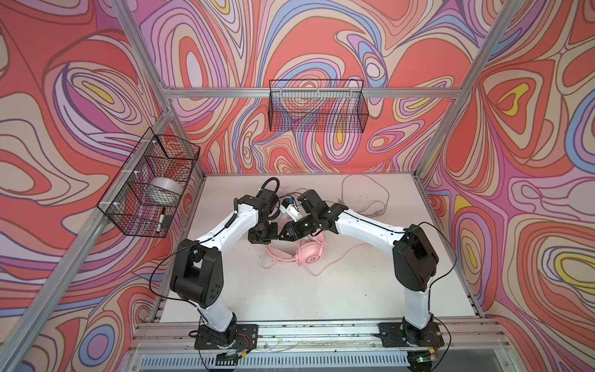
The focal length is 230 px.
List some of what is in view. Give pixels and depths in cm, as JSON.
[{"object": "grey white headphone cable", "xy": [388, 198], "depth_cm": 114.1}]
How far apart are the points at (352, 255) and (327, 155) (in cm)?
53.3
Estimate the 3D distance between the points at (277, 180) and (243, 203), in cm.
21.4
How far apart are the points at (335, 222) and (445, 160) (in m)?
0.770
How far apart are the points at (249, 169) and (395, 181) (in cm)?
79.4
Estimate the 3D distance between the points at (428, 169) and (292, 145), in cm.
74.0
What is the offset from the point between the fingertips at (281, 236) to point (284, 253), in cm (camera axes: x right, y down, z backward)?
1.3, 5.2, 3.8
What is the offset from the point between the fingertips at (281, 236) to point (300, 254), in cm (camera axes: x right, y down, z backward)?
7.1, 5.1, 5.7
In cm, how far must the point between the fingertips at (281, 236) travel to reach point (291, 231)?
10.8
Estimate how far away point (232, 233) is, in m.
0.532
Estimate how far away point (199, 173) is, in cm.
122.7
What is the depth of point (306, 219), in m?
0.751
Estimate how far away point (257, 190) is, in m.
0.755
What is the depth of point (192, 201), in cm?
118.0
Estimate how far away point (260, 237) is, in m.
0.772
